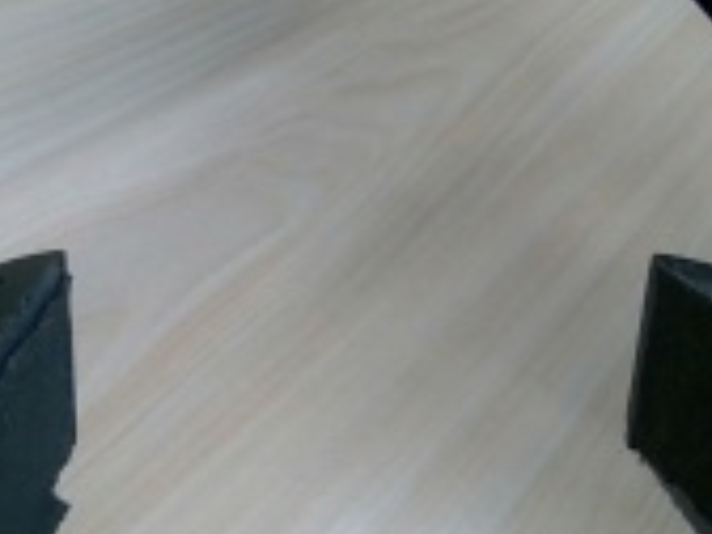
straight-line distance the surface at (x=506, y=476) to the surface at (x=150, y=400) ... 128 mm
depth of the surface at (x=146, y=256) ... 281 mm
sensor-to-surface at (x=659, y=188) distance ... 440 mm
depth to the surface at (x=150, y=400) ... 262 mm
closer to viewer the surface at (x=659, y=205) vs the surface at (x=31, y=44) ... the surface at (x=31, y=44)
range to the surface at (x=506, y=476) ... 319 mm
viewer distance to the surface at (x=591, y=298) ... 381 mm
